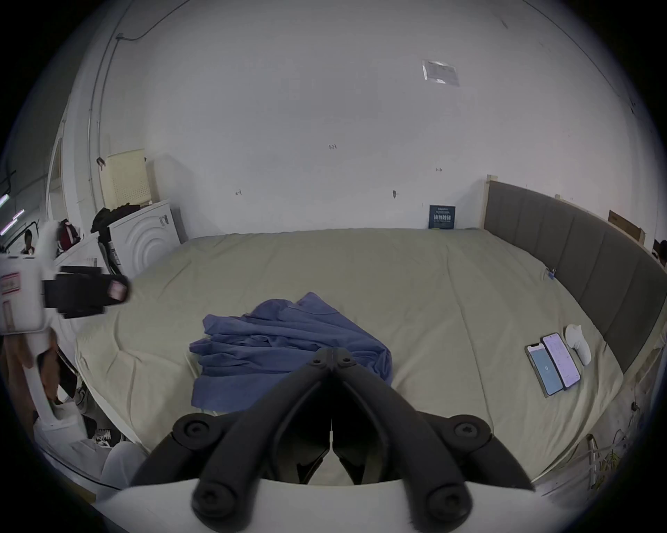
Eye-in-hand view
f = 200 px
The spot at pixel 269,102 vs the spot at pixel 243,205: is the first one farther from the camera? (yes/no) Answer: No
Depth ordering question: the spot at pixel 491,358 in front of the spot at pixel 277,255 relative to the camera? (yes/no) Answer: Yes
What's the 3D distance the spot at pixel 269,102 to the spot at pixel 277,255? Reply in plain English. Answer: The distance of the spot at pixel 269,102 from the spot at pixel 277,255 is about 93.4 centimetres.
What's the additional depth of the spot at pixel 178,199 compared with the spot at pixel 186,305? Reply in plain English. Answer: The depth of the spot at pixel 178,199 exceeds that of the spot at pixel 186,305 by 68.0 centimetres.
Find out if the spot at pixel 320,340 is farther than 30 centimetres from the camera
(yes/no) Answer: Yes
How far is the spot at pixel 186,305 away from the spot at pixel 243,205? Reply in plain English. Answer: The actual distance between the spot at pixel 186,305 and the spot at pixel 243,205 is close to 85.4 centimetres.
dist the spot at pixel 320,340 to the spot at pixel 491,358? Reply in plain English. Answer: distance from the spot at pixel 320,340 to the spot at pixel 491,358 is roughly 37.1 centimetres
